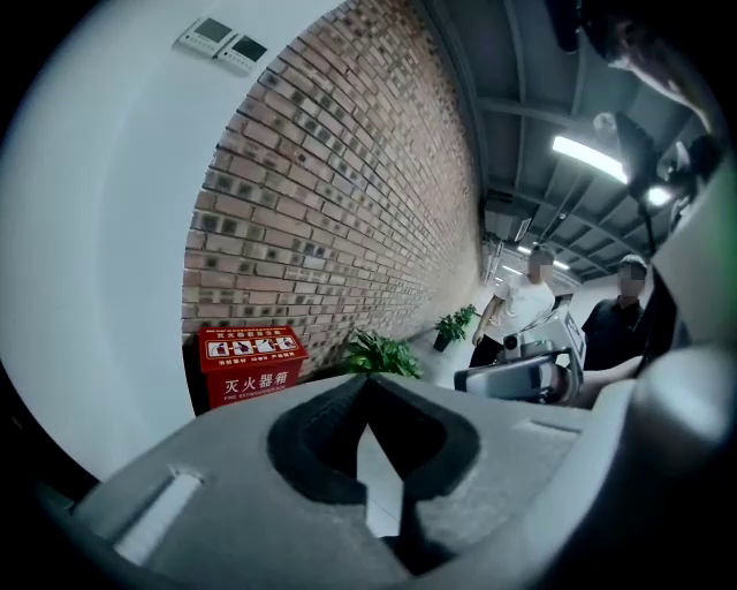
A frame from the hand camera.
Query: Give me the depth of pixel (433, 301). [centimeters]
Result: 265.6
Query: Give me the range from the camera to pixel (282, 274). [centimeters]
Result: 66.9
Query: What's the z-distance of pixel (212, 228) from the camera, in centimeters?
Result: 41.0
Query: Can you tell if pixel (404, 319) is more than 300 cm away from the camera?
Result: no
